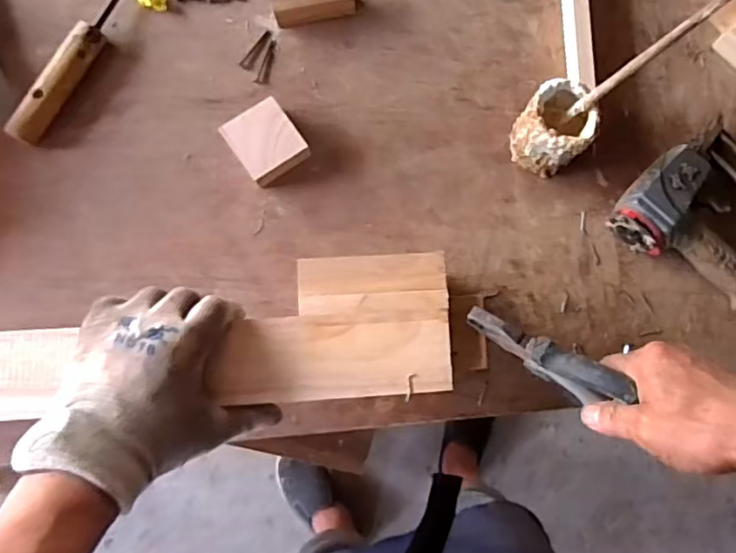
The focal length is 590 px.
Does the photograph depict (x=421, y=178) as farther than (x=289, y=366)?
Yes

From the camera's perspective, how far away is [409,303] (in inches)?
18.31

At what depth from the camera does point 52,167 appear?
1.962 feet

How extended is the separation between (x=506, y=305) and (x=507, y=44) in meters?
0.27

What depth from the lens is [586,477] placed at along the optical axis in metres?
1.24

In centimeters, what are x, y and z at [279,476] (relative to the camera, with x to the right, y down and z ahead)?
(-17.4, 41.2, 127.7)

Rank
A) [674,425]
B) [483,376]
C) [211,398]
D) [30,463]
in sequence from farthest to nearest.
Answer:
[483,376], [211,398], [30,463], [674,425]

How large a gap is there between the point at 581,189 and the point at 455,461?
0.70 meters

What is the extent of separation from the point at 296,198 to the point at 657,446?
15.69 inches

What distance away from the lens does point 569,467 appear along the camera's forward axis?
125.0cm

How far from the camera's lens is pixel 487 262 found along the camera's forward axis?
22.98 inches

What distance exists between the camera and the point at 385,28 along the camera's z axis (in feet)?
1.98

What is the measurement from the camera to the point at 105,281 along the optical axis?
23.52 inches

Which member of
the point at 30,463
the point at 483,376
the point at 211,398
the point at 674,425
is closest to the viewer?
the point at 674,425

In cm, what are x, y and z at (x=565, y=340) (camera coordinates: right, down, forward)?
(20.1, 6.4, 57.7)

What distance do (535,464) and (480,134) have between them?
89.7cm

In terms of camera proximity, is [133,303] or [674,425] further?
[133,303]

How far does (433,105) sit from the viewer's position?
1.970 feet

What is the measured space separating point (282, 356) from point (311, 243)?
0.16 metres

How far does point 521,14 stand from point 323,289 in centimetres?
36.8

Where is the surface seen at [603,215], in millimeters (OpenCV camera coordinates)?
(246, -63, 587)

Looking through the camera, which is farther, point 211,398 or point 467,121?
point 467,121

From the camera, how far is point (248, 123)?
569 mm
